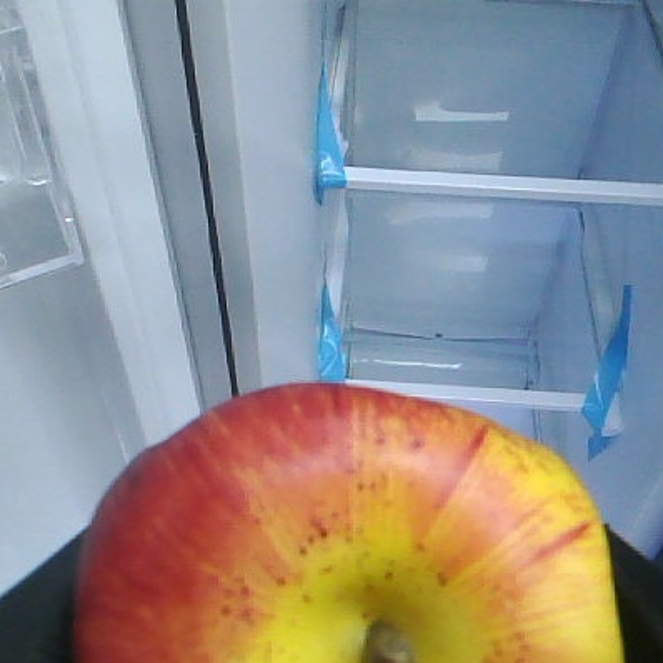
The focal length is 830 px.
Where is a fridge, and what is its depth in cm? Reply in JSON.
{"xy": [115, 215], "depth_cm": 34.6}
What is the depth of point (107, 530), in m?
0.090
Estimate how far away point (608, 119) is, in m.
0.902
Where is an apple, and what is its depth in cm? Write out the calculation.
Position in the image: (345, 587)
Opposite edges: (77, 592), (613, 592)
Span in the image = 613 − 77 = 536 px
Actual span ≈ 5.8 cm
Distance from the camera = focal length × actual span ÷ span in the image = 830 × 5.8 ÷ 536 = 9.0 cm
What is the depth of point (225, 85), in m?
0.346
